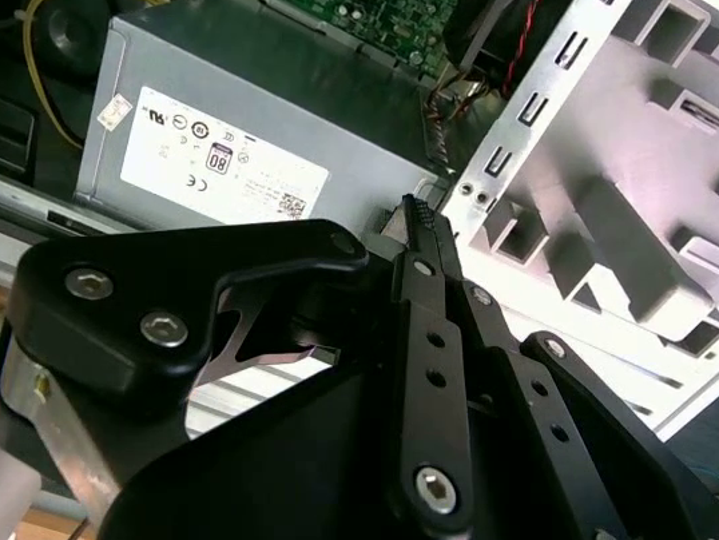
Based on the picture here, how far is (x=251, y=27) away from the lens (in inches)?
10.38

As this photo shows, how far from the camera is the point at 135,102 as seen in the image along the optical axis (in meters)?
0.205

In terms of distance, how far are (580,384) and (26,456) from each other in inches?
4.07

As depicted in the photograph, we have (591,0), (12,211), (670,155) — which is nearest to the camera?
(591,0)

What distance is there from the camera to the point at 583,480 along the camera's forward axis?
76mm

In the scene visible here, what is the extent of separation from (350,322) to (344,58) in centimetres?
22.9

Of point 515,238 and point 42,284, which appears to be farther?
point 515,238

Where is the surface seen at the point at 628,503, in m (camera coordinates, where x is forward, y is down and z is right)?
(0.092, 0.041, 0.048)

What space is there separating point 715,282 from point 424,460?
42.7 centimetres

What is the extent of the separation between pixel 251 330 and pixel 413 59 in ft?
0.853

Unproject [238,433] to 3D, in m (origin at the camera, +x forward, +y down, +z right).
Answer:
(0.071, 0.022, -0.016)

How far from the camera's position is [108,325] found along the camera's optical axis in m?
0.074

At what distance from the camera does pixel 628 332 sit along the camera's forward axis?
440 millimetres

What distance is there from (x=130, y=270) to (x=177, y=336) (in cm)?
1.5

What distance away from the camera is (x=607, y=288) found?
1.344 feet

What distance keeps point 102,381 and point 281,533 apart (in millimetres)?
33

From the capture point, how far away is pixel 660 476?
0.089 m

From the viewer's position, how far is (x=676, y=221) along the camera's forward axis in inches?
14.72

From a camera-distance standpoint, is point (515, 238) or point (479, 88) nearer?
point (479, 88)

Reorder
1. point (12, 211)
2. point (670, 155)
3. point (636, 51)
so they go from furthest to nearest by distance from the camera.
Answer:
point (670, 155) → point (636, 51) → point (12, 211)

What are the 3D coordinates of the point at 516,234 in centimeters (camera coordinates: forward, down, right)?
(37.3, -2.5, 11.2)

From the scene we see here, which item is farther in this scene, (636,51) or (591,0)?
(636,51)

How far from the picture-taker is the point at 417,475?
0.218 ft
